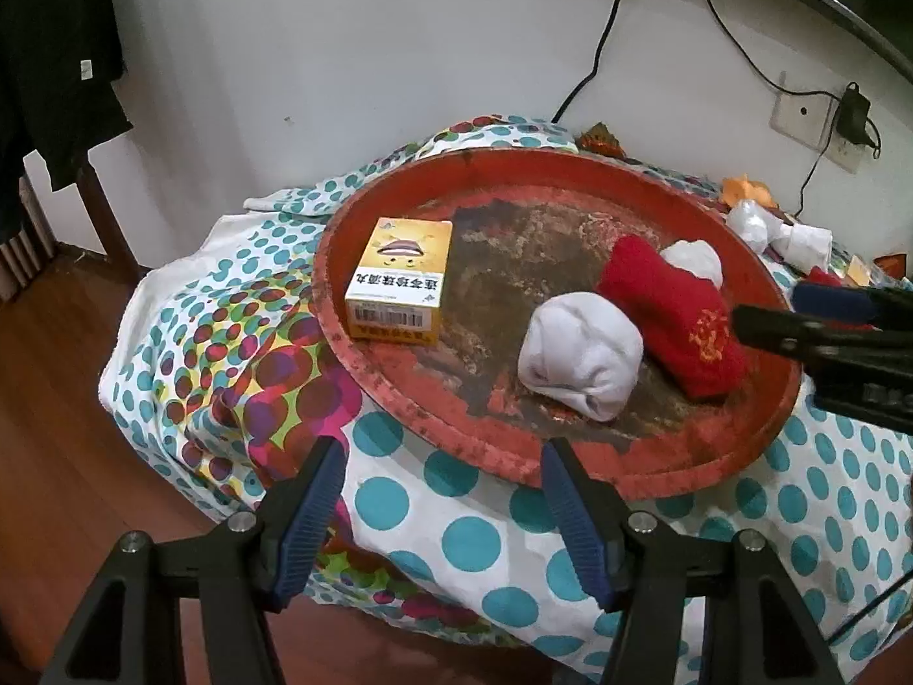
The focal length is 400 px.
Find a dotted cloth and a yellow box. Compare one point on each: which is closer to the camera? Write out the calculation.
Dotted cloth: at (468, 537), depth ≈ 15.1 cm
Yellow box: at (400, 281), depth ≈ 21.4 cm
Comparison: 15.1 < 21.4
Closer: dotted cloth
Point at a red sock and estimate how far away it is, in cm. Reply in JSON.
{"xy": [675, 316], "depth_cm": 19.1}
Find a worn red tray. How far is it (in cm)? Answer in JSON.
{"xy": [384, 381], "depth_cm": 15.9}
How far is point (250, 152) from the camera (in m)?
0.661
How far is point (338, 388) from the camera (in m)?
0.202
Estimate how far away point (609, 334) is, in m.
0.172
